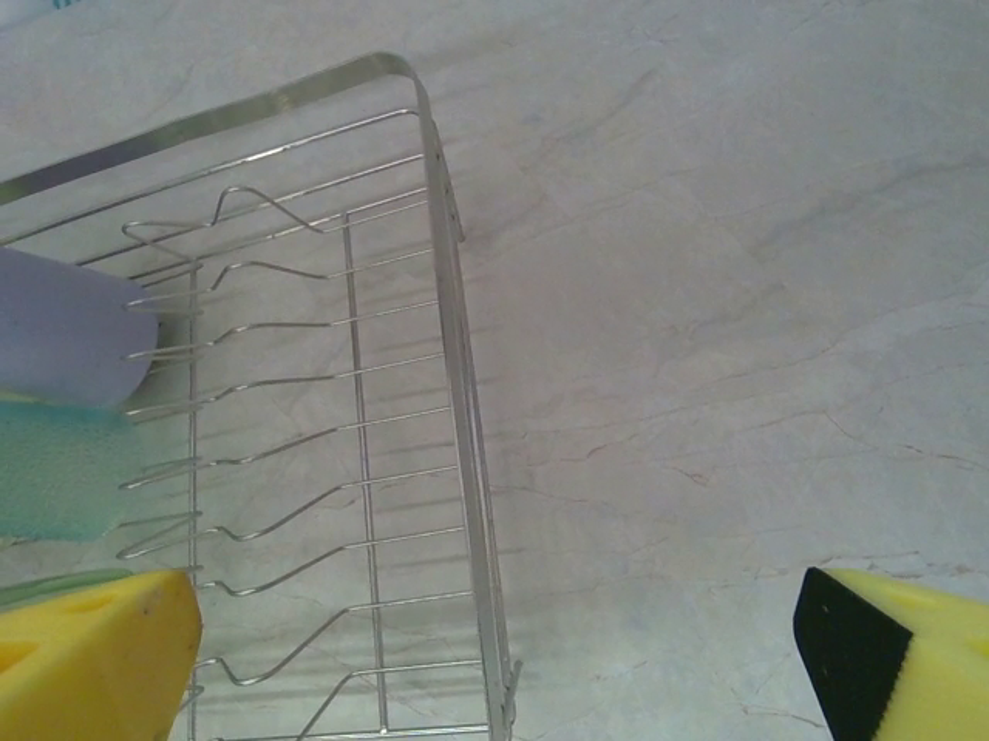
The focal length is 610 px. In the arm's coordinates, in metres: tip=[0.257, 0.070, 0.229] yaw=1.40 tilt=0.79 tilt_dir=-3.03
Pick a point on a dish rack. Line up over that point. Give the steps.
Dish rack: at (289, 240)
Spot straight below the gripper: (615, 567)
Gap right in the picture ≈ -0.197 m
Gap up in the picture ≈ 0.207 m
Picture right, in the arm's axes = (cos(yaw), sin(yaw)) = (cos(1.40), sin(1.40)) = (0.170, 0.985)
Picture up, in the arm's axes = (-sin(yaw), cos(yaw)) = (-0.985, 0.170)
Move = gap right × picture right + gap up × picture up = -0.197 × (0.170, 0.985) + 0.207 × (-0.985, 0.170) = (-0.237, -0.159) m
New position = tip + move = (0.257, 0.070) + (-0.237, -0.159) = (0.020, -0.089) m
Distance to move = √((-0.237)² + (-0.159)²) = 0.285 m
Already lined up (within 0.02 m)? 0.285 ≥ 0.02, so no
